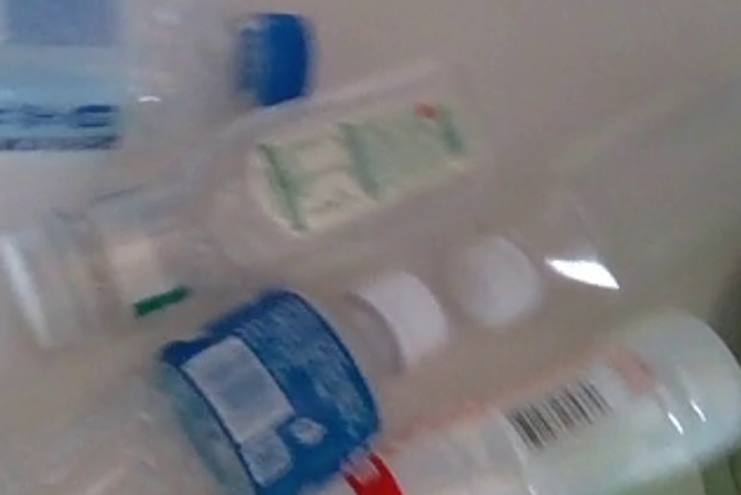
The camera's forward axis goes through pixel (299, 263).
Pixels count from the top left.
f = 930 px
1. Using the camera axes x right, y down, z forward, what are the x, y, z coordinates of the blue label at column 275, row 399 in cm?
(-0.7, 3.9, 26.6)
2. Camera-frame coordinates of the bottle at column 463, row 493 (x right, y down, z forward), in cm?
(5.2, 7.3, 29.4)
